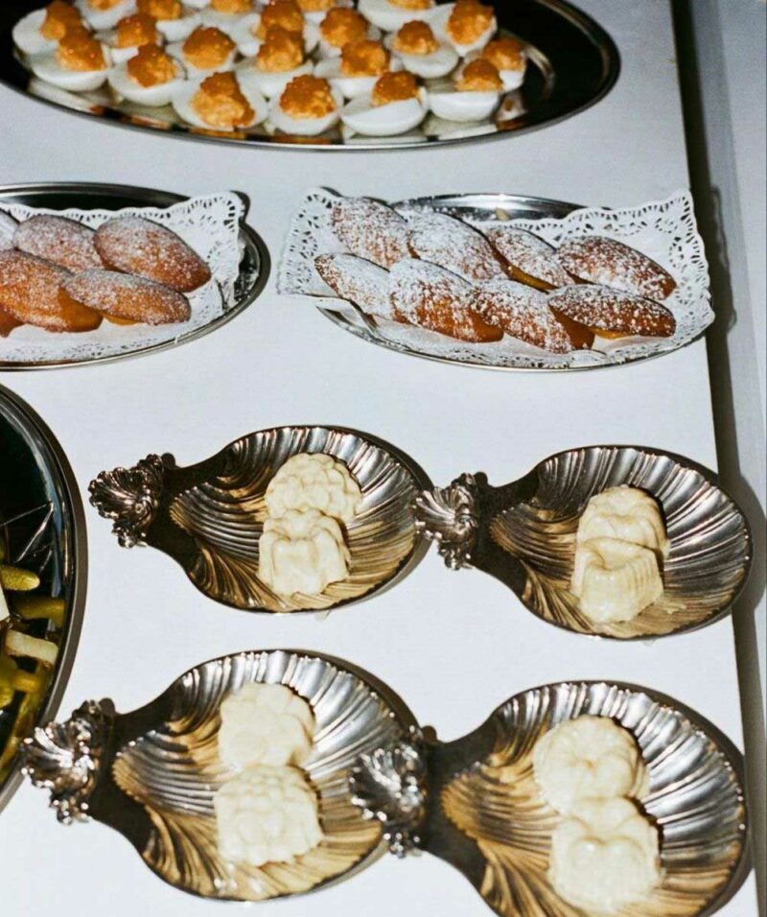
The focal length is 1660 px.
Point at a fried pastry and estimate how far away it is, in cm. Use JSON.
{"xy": [613, 312], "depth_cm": 85.6}
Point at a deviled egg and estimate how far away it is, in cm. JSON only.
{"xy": [220, 103], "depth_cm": 103.3}
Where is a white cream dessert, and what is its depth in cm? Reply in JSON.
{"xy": [588, 763], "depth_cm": 67.2}
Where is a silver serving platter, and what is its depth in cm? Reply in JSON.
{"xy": [186, 770], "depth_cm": 68.4}
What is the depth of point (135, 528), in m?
0.752
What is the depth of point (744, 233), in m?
0.951
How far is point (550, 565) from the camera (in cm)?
75.5
